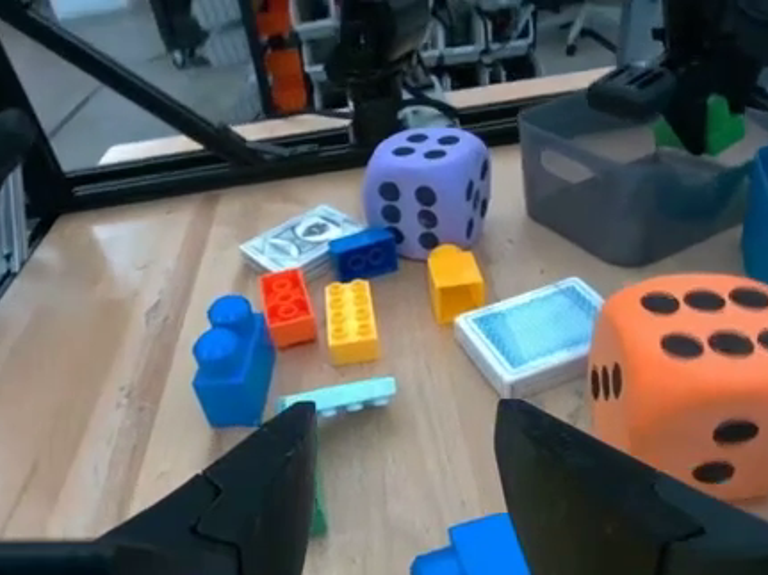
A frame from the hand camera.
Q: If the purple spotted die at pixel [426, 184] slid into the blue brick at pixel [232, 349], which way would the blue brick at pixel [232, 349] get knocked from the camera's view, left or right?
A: left
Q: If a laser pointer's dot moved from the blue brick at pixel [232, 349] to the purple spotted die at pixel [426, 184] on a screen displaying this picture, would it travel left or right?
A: right
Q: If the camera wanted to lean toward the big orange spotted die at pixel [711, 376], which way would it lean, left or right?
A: right
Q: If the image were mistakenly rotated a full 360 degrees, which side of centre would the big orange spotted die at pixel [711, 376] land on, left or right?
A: right
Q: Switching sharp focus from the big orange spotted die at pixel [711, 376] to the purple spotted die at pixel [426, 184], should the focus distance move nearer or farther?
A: farther
